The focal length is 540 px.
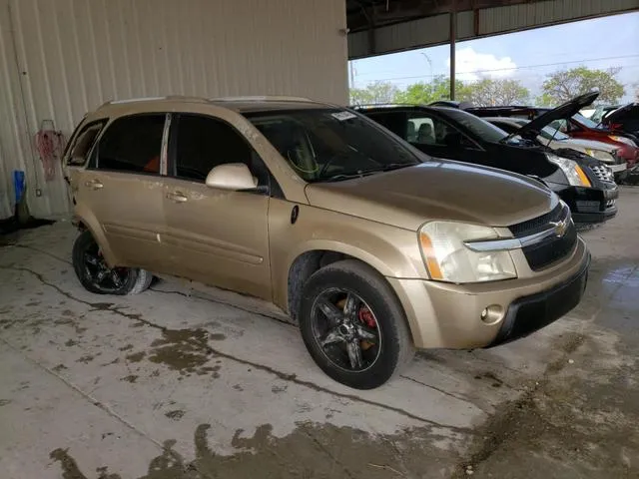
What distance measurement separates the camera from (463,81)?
3234 cm

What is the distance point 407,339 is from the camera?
286 cm

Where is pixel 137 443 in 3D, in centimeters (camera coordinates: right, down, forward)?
(-89, 100, 265)

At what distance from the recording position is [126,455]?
2566mm

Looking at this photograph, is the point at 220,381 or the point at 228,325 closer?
the point at 220,381

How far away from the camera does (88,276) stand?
4867 mm

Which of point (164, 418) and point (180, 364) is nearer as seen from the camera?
point (164, 418)

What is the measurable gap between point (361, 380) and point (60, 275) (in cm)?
373

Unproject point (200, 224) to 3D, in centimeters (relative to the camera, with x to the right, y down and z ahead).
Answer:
(-81, -11, 367)

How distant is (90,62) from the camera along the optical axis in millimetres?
8562

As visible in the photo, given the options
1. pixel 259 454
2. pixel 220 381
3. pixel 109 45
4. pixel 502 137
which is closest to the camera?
pixel 259 454

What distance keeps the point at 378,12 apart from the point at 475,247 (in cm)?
1947

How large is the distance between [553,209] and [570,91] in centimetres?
2958

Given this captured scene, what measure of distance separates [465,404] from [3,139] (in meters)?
7.72

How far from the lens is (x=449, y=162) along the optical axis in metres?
3.92

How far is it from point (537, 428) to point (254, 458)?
1.41 m

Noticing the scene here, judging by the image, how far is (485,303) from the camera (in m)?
2.66

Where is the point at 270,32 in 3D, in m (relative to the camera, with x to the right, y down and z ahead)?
(-1.03, -4.33, 11.28)

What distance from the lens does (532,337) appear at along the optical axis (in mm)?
3740

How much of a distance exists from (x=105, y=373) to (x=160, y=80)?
7.27 meters

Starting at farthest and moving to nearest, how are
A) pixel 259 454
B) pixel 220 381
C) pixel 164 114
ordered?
pixel 164 114 → pixel 220 381 → pixel 259 454

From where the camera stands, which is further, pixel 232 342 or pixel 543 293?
pixel 232 342

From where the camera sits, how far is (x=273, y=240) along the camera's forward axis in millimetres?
3283
